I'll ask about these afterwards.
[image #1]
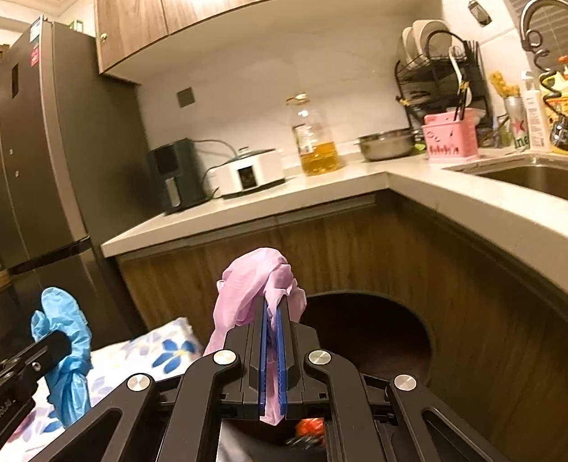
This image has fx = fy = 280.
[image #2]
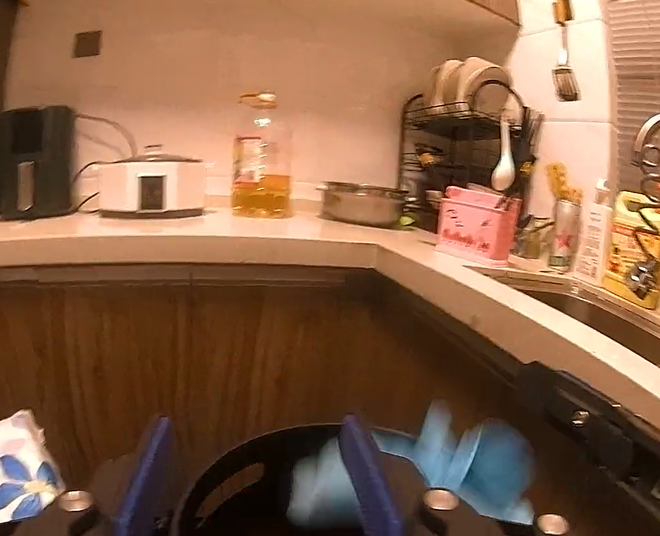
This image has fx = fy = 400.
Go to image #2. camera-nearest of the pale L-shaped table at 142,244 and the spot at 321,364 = The pale L-shaped table at 142,244.
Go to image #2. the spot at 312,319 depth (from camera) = 0.777 m.
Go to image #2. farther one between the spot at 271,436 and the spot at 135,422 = The spot at 135,422.
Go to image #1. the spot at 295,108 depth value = 1.037 m.
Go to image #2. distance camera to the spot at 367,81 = 1.272 m.
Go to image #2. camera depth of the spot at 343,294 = 0.786 m.
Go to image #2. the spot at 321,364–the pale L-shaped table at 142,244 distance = 0.426 m.
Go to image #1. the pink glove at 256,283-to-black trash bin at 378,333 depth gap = 0.200 m.
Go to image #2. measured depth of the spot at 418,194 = 1.321 m.
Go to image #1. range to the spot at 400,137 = 0.986 m.
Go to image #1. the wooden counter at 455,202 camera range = 0.350 m.
